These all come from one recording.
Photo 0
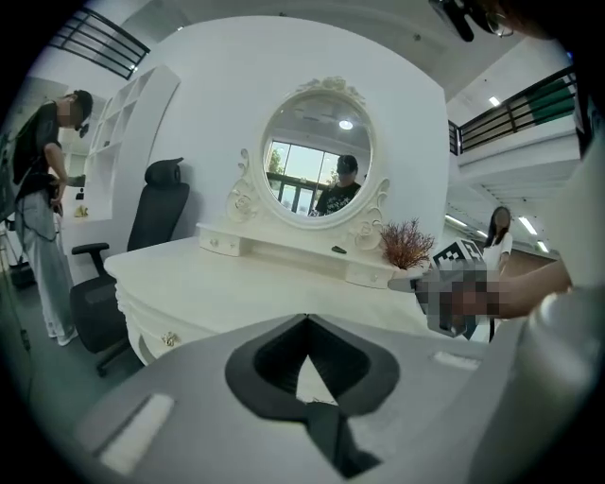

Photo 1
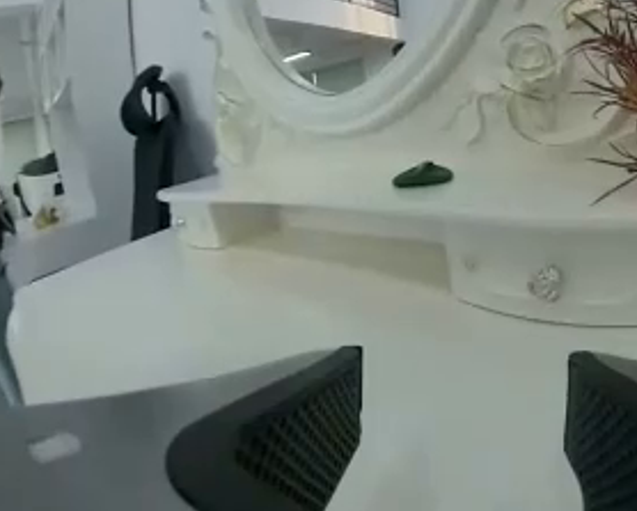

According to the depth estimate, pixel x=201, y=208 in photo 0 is 644 mm from the camera.
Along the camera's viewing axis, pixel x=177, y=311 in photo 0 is 182 mm out.
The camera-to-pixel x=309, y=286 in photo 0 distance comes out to 388 mm.
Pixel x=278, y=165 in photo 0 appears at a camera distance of 547 mm.
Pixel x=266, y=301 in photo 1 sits 367 mm from the camera.
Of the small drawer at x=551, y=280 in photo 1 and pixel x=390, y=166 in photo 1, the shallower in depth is the small drawer at x=551, y=280 in photo 1.
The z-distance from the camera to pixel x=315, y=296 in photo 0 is 346 mm.
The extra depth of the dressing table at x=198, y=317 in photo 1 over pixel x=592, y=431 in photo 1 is 306 mm.
